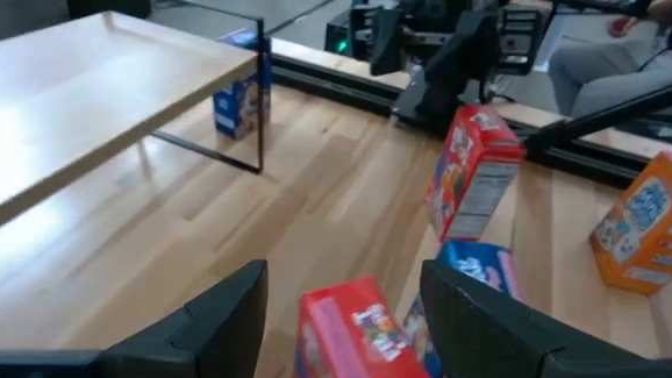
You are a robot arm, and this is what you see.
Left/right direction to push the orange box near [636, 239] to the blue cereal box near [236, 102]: left.
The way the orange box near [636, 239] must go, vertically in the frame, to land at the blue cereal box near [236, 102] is up.
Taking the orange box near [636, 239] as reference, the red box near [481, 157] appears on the left side in the photo.
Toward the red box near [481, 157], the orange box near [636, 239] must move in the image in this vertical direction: up.
